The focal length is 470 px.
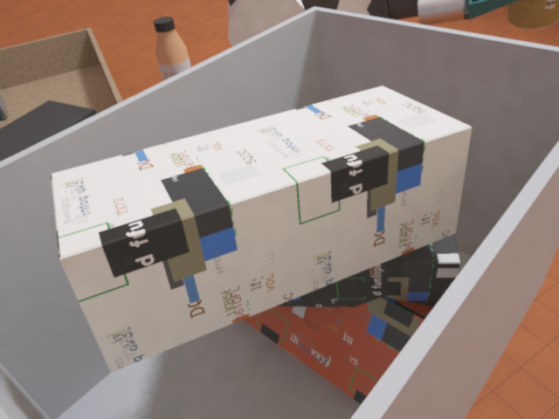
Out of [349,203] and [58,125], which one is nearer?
[349,203]

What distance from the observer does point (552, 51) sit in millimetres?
320

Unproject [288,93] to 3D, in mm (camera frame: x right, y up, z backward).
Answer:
(9, 112, -451)

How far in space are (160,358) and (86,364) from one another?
2.42 inches

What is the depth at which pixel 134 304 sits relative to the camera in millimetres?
206

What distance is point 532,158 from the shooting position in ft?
1.220

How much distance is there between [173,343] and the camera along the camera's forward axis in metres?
0.228

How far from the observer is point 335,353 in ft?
1.177

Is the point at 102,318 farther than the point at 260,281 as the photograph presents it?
No

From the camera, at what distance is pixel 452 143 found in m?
0.244

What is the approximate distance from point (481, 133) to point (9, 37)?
48.08 inches

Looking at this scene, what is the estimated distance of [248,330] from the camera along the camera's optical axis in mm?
430

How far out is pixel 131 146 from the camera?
1.110ft

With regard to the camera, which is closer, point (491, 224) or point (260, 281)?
point (260, 281)

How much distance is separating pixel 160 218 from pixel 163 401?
0.248m

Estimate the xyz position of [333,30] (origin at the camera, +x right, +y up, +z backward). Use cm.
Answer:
(5.0, 16.7, -43.3)

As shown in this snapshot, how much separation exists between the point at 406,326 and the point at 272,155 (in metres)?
0.163

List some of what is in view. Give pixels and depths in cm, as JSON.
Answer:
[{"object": "box", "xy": [252, 216], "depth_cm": 21.1}]
